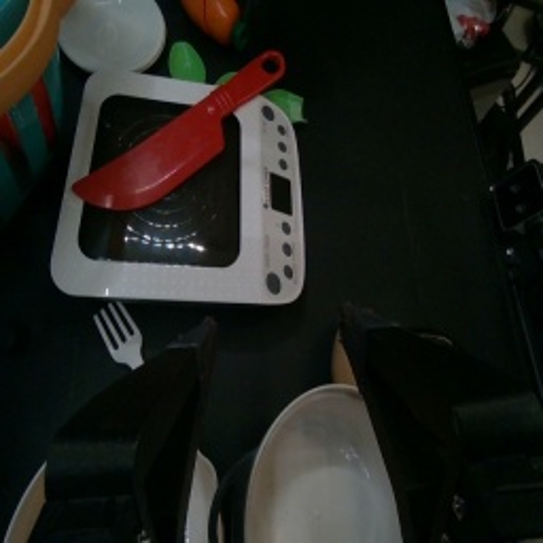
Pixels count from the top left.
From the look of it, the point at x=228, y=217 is 25.6 cm from the camera.
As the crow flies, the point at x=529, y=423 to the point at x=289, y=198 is 22.1 cm.
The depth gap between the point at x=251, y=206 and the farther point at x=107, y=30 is 6.0 cm.
